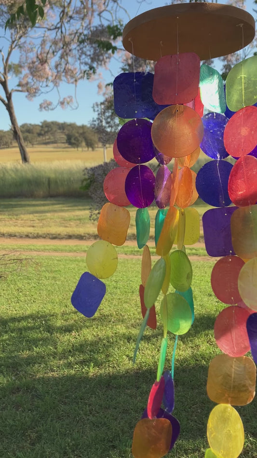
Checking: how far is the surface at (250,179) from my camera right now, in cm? 54.0 cm
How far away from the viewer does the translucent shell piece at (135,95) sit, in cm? 61.4 cm
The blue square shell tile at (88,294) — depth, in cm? 65.2 cm
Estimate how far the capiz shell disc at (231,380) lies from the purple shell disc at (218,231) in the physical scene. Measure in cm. 14.9 cm
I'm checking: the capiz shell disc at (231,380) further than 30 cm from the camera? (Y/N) Y
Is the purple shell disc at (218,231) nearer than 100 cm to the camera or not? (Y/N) Y
